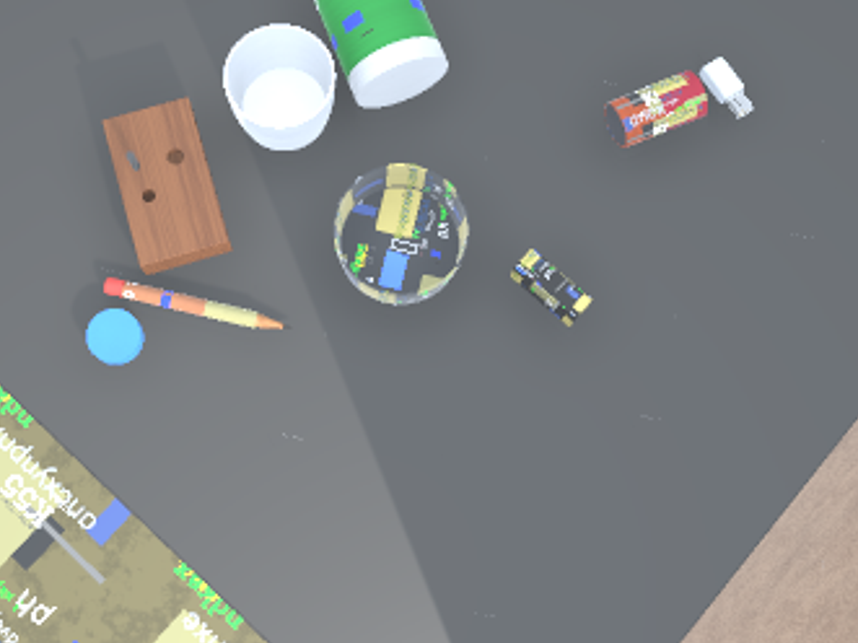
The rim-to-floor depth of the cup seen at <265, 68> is 5 cm.
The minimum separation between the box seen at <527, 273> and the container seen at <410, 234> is 3 cm.
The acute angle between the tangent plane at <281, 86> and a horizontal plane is 0°.
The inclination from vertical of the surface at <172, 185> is 90°.
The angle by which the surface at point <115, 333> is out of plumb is 90°.
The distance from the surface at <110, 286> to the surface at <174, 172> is 9 cm.
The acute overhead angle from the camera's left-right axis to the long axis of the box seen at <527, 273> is 42°.
